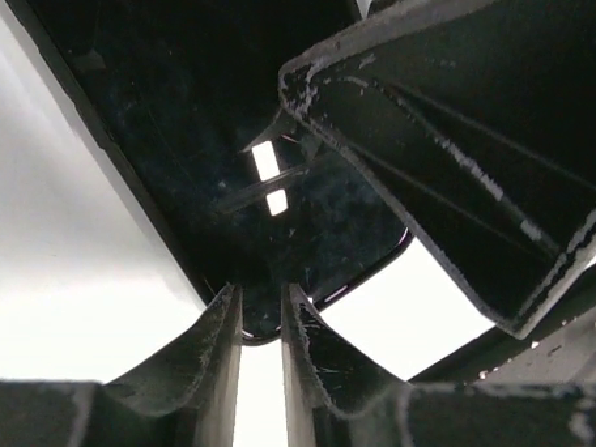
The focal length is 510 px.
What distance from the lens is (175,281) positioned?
0.153 meters

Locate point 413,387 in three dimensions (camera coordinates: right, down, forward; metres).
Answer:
(0.008, 0.011, 0.034)

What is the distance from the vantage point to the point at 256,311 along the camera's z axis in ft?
0.526

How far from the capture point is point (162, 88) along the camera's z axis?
12.2 cm

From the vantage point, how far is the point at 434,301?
212mm

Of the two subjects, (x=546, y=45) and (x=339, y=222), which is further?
(x=339, y=222)

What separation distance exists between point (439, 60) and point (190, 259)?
8.5 centimetres

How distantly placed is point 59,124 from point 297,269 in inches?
3.15

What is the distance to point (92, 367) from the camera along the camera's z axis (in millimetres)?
150

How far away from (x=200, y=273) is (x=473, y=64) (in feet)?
0.301

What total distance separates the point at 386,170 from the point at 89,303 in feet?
0.299

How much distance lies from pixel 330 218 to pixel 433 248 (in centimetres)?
5.5

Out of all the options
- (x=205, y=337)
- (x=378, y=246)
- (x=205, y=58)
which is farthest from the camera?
(x=378, y=246)

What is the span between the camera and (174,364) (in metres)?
0.086

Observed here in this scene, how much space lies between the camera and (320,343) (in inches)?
3.87

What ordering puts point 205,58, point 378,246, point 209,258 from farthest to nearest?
point 378,246 > point 209,258 > point 205,58

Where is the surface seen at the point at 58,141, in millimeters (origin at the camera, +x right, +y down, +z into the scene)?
(-60, -21, 124)

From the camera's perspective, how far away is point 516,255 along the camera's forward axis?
98 millimetres

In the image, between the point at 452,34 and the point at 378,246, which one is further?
the point at 378,246

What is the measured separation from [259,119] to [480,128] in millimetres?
62

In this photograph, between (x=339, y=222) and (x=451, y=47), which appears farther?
(x=339, y=222)

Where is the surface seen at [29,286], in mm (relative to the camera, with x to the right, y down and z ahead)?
(-73, 17, 133)

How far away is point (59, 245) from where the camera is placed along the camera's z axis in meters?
0.133
